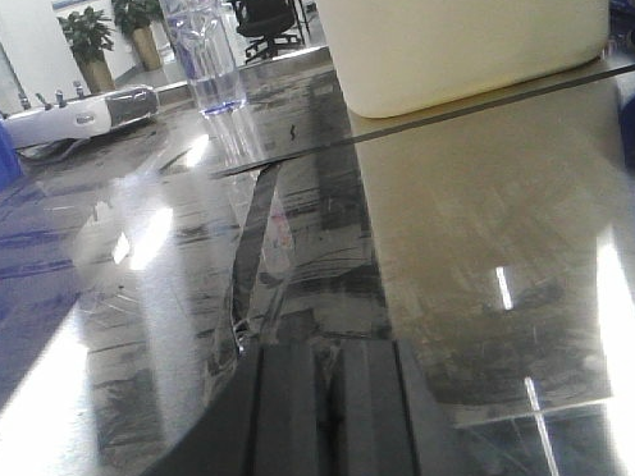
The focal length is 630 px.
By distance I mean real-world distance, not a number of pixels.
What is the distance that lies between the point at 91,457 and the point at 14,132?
56.6 cm

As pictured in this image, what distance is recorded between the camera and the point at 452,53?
49.3 cm

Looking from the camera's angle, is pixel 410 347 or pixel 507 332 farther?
pixel 507 332

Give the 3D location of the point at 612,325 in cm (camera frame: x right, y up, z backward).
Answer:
(10.6, -3.1, -22.6)

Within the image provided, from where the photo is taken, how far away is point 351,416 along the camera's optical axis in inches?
3.50

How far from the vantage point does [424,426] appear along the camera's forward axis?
8.4cm

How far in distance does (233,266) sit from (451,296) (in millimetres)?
135

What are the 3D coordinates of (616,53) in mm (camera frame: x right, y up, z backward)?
(243, 151, -510)

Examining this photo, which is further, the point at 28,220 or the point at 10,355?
the point at 28,220

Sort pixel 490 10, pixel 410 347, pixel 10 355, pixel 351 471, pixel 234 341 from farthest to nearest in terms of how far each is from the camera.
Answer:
pixel 490 10 > pixel 10 355 > pixel 234 341 > pixel 410 347 > pixel 351 471

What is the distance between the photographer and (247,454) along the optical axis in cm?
7.9

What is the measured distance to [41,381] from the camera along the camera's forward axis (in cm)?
29.6

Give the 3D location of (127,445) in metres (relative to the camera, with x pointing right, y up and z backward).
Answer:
(-0.071, -0.078, -0.239)

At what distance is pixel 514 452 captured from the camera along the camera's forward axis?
188 mm

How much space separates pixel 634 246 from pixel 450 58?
0.893 feet

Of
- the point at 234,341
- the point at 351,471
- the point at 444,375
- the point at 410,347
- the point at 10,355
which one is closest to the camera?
the point at 351,471

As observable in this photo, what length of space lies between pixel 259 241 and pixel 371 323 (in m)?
0.128

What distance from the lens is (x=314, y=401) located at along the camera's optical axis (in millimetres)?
92

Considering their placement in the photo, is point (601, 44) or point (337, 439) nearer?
point (337, 439)

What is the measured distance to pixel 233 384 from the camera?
3.72 inches

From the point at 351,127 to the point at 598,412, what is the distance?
0.380 m

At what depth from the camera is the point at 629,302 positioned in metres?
0.235

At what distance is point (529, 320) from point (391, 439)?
173 millimetres
